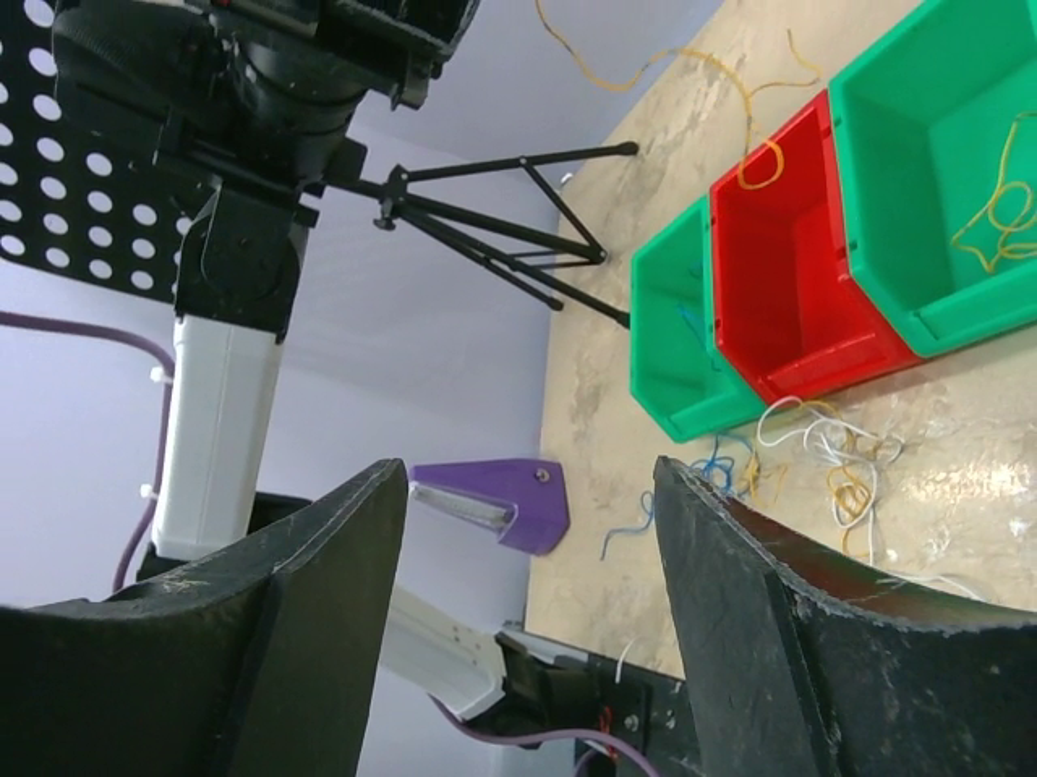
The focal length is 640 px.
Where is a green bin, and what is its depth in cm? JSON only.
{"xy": [689, 389], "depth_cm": 59.0}
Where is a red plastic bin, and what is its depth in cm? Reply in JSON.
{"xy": [801, 331], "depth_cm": 49.2}
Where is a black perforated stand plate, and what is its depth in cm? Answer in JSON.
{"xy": [91, 214], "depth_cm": 67.4}
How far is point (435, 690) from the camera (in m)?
0.56
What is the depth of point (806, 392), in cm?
44.1
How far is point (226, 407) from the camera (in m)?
0.36
